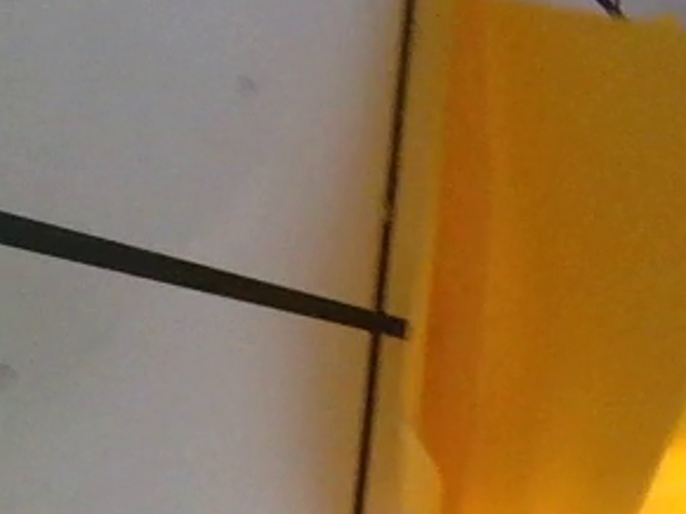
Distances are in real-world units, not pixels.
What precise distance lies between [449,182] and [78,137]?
84 mm

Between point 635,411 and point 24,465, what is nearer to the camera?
point 24,465

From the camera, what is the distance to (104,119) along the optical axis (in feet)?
0.410

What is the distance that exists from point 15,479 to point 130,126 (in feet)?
0.164

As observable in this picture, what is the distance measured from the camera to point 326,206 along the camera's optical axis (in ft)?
0.537

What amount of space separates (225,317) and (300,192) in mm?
27

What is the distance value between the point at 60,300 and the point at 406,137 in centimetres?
8.7

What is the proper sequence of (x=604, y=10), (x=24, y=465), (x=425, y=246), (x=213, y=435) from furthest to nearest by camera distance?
1. (x=604, y=10)
2. (x=425, y=246)
3. (x=213, y=435)
4. (x=24, y=465)

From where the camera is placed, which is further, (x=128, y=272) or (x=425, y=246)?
(x=425, y=246)

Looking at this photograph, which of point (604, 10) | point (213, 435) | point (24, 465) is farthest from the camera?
point (604, 10)

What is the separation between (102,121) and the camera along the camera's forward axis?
0.125m

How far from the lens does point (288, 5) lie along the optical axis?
0.514 feet

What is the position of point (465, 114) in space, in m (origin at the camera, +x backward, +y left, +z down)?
(-0.185, -0.023, -0.027)

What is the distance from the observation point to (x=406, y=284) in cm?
18.4

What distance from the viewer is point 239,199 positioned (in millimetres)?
146

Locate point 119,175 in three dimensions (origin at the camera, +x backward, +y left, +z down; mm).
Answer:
(-127, 30, -11)

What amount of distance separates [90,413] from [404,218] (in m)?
0.082

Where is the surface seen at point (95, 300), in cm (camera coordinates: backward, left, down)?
(-12.3, 3.3, 0.6)

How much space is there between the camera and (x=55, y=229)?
0.386 ft

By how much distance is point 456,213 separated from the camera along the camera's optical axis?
18.1 cm

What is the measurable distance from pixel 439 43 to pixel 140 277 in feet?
0.306

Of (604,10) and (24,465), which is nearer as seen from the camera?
(24,465)

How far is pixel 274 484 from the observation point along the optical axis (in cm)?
15.1
